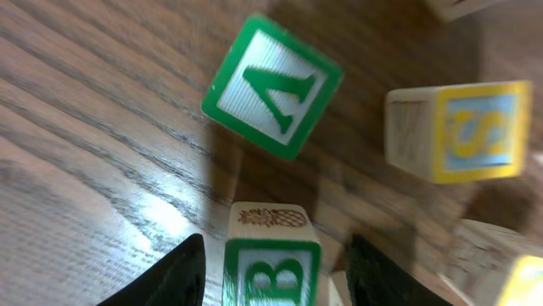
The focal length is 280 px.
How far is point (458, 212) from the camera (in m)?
0.12
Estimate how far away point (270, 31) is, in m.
0.07
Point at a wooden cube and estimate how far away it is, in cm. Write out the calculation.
Position in the image: (456, 132)
Opposite edges: (456, 85), (462, 180)
Apparent span = √((462 − 456)² + (180 − 85)²) = 95 px
Physical span ≈ 3.0 cm
Depth = focal length × physical span ÷ apparent span = 280 × 3.0 ÷ 95 = 8.8 cm
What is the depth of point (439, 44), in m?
0.11
